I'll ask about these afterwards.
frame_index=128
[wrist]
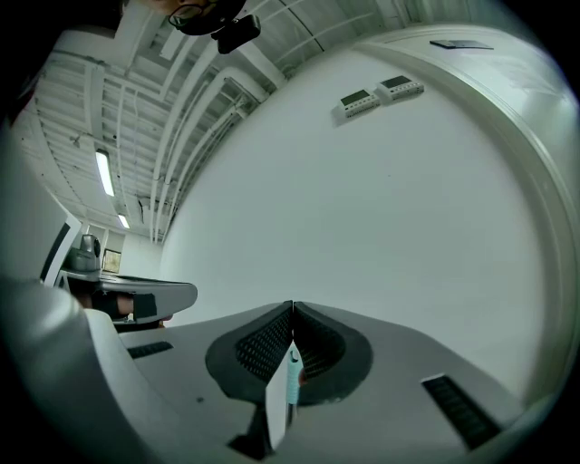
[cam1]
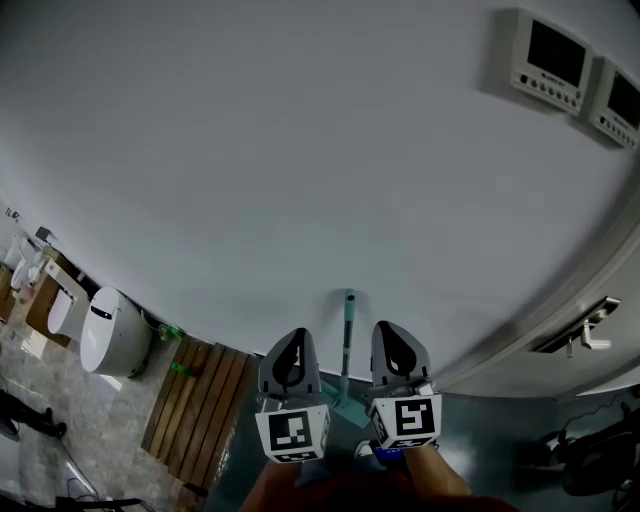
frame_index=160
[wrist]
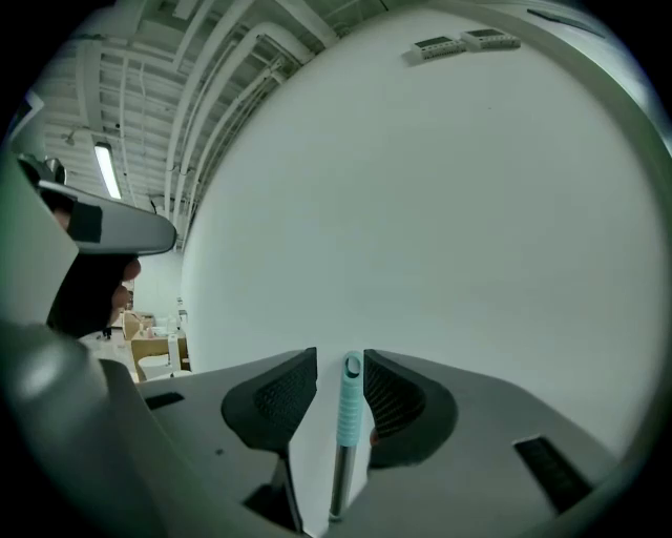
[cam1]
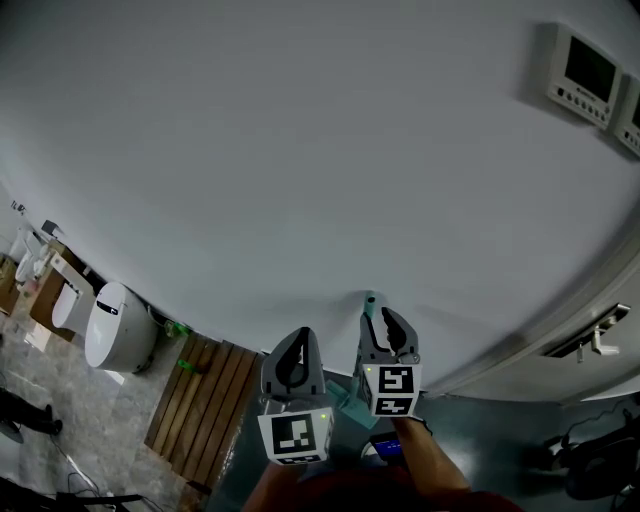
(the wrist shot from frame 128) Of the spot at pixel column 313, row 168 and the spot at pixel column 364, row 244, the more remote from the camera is the spot at pixel column 313, row 168.
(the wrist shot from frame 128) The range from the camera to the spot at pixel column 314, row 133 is 0.300 m.
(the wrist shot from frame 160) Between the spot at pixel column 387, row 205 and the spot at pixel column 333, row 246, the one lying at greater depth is the spot at pixel column 333, row 246.
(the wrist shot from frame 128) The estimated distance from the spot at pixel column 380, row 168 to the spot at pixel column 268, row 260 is 0.262 m.
